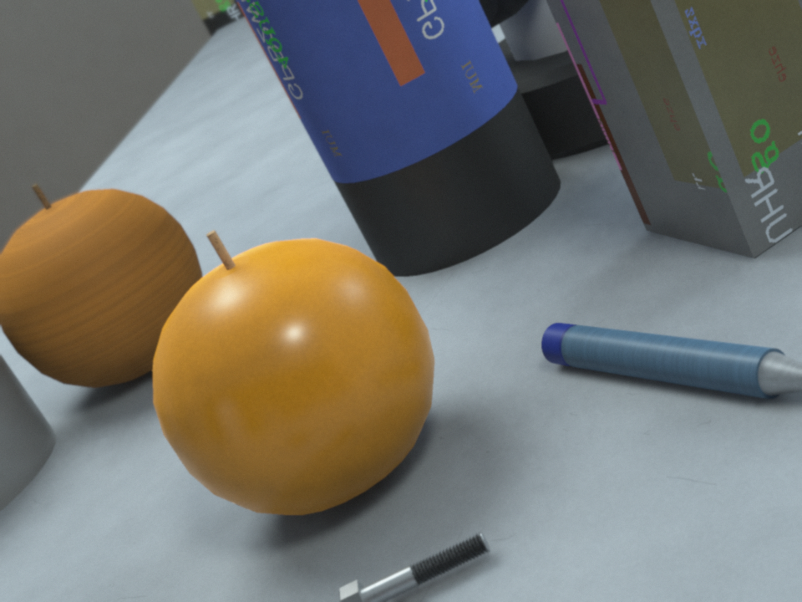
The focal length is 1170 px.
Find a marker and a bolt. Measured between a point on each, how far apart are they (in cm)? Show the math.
Marker: at (674, 359), depth ≈ 27.1 cm
Bolt: at (416, 573), depth ≈ 25.3 cm
Offset across the image ≈ 7.5 cm
Depth offset = 27.1 - 25.3 = 1.8 cm
Total distance = √(offset across the image² + depth offset²) = √(7.5² + 1.8²) = 7.7 cm
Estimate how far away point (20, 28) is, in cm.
388.5
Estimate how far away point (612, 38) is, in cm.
31.3
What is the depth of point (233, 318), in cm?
27.3
